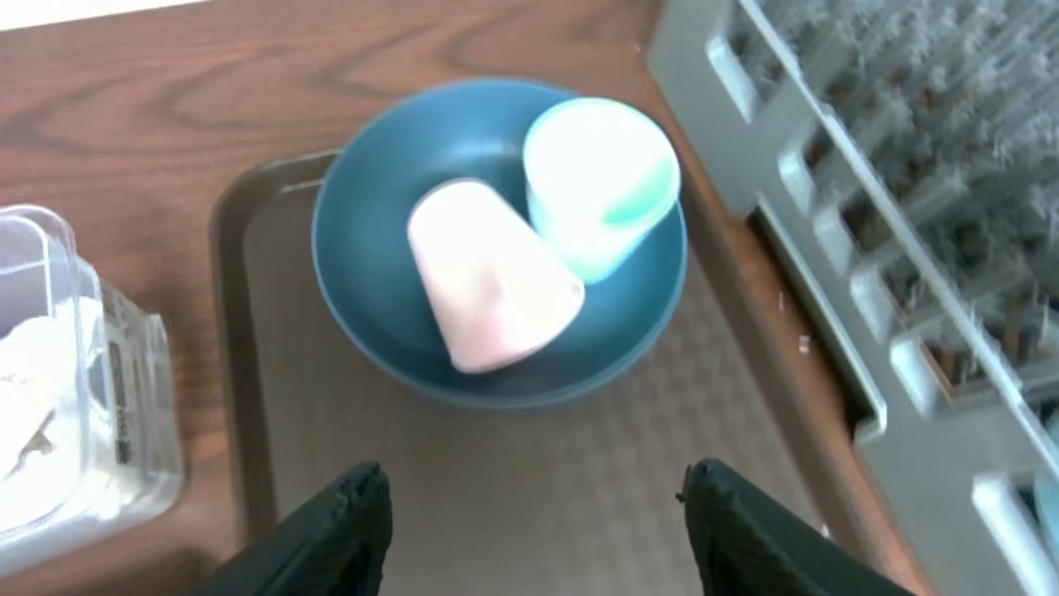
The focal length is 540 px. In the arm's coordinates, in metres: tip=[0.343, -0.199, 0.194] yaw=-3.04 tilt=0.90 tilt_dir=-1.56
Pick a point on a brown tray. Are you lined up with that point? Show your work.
Brown tray: pixel (538, 510)
Where the gripper would land, going straight down: (486, 527)
Error right in the image ~ 0.027 m
Error up in the image ~ 0.008 m
Image right, in the arm's axes = (cos(yaw), sin(yaw)) = (cos(-3.04), sin(-3.04)) = (-0.995, -0.101)
Image up, in the arm's axes = (-sin(yaw), cos(yaw)) = (0.101, -0.995)
Move = error right * image right + error up * image up = 0.027 * (-0.995, -0.101) + 0.008 * (0.101, -0.995) = (-0.026, -0.011) m
New position = tip + move = (0.343, -0.199) + (-0.026, -0.011) = (0.317, -0.210) m
Length of the move = sqrt((-0.026)**2 + (-0.011)**2) = 0.028 m
Lined up (within 0.02 m)? 0.028 >= 0.02, so no
